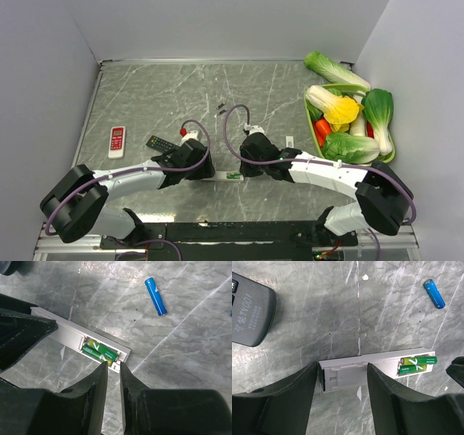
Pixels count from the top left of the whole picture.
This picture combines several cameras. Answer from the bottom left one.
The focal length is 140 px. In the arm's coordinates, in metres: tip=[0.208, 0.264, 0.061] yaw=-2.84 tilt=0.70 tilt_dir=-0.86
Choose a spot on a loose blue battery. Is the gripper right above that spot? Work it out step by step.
Loose blue battery: at (155, 291)
Where the gripper would land: (122, 356)
Error right in the image: about 0.035 m
Error up in the image: about 0.076 m
Image right, in the arm's axes = (cos(yaw), sin(yaw)) = (cos(-2.84), sin(-2.84)) = (-0.955, -0.297)
Image up, in the arm's axes = (-sin(yaw), cos(yaw)) = (0.297, -0.955)
Move = error right * image right + error up * image up = 0.035 * (-0.955, -0.297) + 0.076 * (0.297, -0.955) = (-0.011, -0.083) m
Goal = tip + move = (0.208, 0.264) + (-0.011, -0.083) = (0.197, 0.181) m
Distance to move = sqrt((-0.011)^2 + (-0.083)^2) = 0.084 m
Lined up (within 0.02 m)? 0.084 >= 0.02, so no
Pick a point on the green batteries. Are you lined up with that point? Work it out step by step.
Green batteries: at (99, 351)
Where the gripper would land: (122, 356)
Error right in the image: about -0.026 m
Error up in the image: about 0.006 m
Image right, in the arm's axes = (cos(yaw), sin(yaw)) = (cos(-2.84), sin(-2.84)) = (-0.955, -0.297)
Image up, in the arm's axes = (-sin(yaw), cos(yaw)) = (0.297, -0.955)
Move = error right * image right + error up * image up = -0.026 * (-0.955, -0.297) + 0.006 * (0.297, -0.955) = (0.027, 0.002) m
Goal = tip + move = (0.208, 0.264) + (0.027, 0.002) = (0.235, 0.266) m
Distance to move = sqrt(0.027^2 + 0.002^2) = 0.027 m
Lined up (within 0.02 m)? 0.027 >= 0.02, so no
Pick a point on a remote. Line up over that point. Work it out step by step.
Remote: at (69, 330)
Where the gripper would land: (122, 356)
Error right in the image: about -0.071 m
Error up in the image: about 0.031 m
Image right, in the arm's axes = (cos(yaw), sin(yaw)) = (cos(-2.84), sin(-2.84)) = (-0.955, -0.297)
Image up, in the arm's axes = (-sin(yaw), cos(yaw)) = (0.297, -0.955)
Move = error right * image right + error up * image up = -0.071 * (-0.955, -0.297) + 0.031 * (0.297, -0.955) = (0.077, -0.009) m
Goal = tip + move = (0.208, 0.264) + (0.077, -0.009) = (0.285, 0.255) m
Distance to move = sqrt(0.077^2 + (-0.009)^2) = 0.078 m
Already lined up (within 0.02 m)? 0.078 >= 0.02, so no
